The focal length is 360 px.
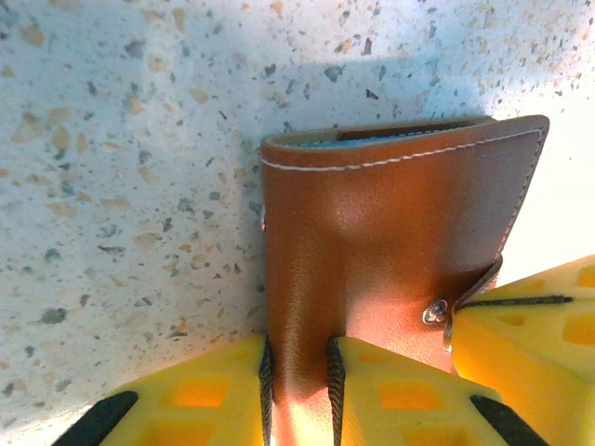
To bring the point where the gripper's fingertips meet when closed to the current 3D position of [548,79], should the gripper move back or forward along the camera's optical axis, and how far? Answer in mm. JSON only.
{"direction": "forward", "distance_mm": 25}

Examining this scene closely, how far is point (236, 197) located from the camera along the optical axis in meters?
0.075

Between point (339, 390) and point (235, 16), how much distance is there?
0.238ft

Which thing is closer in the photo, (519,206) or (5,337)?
(5,337)

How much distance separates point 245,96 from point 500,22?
0.076 meters

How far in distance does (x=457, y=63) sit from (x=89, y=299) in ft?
0.332

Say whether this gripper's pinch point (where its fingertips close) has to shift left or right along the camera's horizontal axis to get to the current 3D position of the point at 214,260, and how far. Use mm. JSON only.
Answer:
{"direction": "left", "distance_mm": 19}

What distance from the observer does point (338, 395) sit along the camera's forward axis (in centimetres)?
7.5

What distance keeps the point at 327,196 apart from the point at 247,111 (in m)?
0.023

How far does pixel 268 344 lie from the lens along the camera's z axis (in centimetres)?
8.3

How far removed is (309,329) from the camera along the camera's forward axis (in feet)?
0.258

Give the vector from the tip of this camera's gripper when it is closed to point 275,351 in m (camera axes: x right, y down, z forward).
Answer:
(-0.006, -0.005, -0.011)

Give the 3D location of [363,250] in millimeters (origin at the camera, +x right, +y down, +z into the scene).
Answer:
(14, 6, 75)

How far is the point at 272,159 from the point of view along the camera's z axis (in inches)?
2.46

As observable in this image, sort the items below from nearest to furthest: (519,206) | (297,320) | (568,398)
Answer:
1. (568,398)
2. (297,320)
3. (519,206)

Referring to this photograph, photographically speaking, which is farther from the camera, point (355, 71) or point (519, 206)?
point (519, 206)

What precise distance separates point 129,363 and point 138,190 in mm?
39

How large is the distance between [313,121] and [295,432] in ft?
0.262

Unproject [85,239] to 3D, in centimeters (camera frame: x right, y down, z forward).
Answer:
(-3.7, 0.3, 6.2)

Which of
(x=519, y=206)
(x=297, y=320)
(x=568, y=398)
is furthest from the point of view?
(x=519, y=206)

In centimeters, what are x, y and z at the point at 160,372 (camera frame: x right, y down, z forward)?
(-2.6, 2.9, 6.9)

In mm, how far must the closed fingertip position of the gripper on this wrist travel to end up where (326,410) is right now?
19

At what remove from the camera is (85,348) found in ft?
0.230

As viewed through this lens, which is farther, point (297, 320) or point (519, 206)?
point (519, 206)

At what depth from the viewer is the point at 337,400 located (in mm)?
77

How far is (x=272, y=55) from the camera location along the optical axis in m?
0.067

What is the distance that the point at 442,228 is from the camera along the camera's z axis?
8.6 cm
